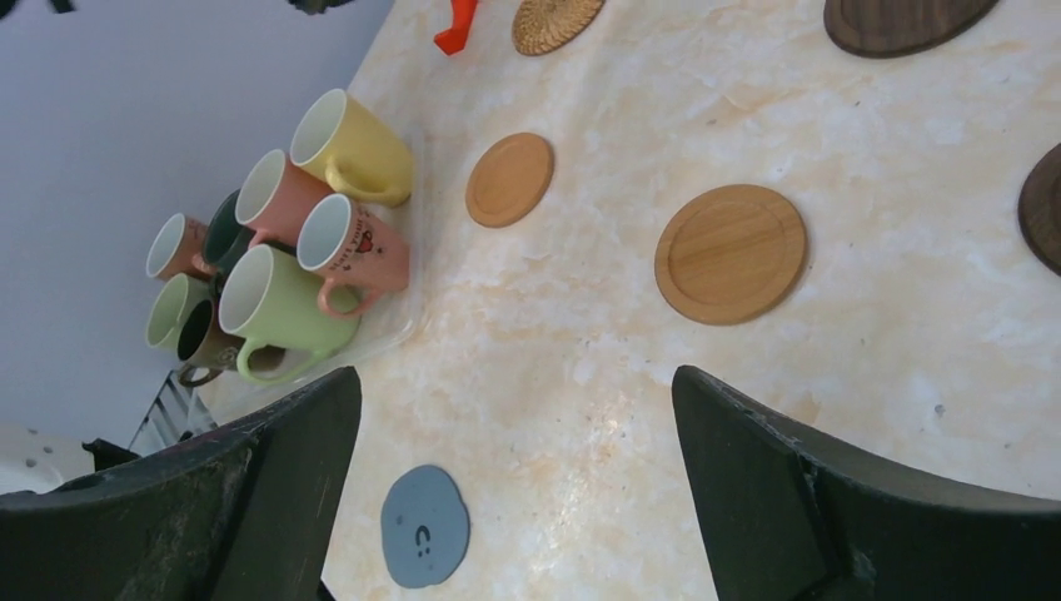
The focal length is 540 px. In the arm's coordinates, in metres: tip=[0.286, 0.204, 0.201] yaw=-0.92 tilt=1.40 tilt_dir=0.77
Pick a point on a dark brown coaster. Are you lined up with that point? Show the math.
Dark brown coaster: pixel (878, 28)
Going straight down, the gripper lands at: (721, 482)
Error right in the picture ≈ 0.140 m
Error up in the picture ≈ 0.240 m
Picture right, in the arm's axes = (cos(yaw), sin(yaw)) = (cos(-0.92), sin(-0.92)) = (0.606, -0.796)
Picture up, in the arm's axes = (-sin(yaw), cos(yaw)) = (0.796, 0.606)
Move = error right · picture right + error up · picture up = 0.140 · (0.606, -0.796) + 0.240 · (0.796, 0.606) = (0.276, 0.034) m
Goal = tip + move = (0.286, 0.204) + (0.276, 0.034) = (0.562, 0.238) m
Distance to move = √(0.276² + 0.034²) = 0.278 m
Lined up (within 0.02 m)? 0.278 ≥ 0.02, so no
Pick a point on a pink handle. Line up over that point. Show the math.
Pink handle: pixel (373, 294)
Going straight down, the gripper lands at: (721, 482)
Error right in the picture ≈ -0.272 m
Error up in the picture ≈ 0.186 m
Picture right, in the arm's axes = (cos(yaw), sin(yaw)) = (cos(-0.92), sin(-0.92)) = (0.606, -0.796)
Picture up, in the arm's axes = (-sin(yaw), cos(yaw)) = (0.796, 0.606)
Move = error right · picture right + error up · picture up = -0.272 · (0.606, -0.796) + 0.186 · (0.796, 0.606) = (-0.017, 0.329) m
Goal = tip + move = (0.286, 0.204) + (-0.017, 0.329) = (0.269, 0.533) m
Distance to move = √((-0.017)² + 0.329²) = 0.329 m
Lined up already (within 0.02 m)? 0.329 ≥ 0.02, so no
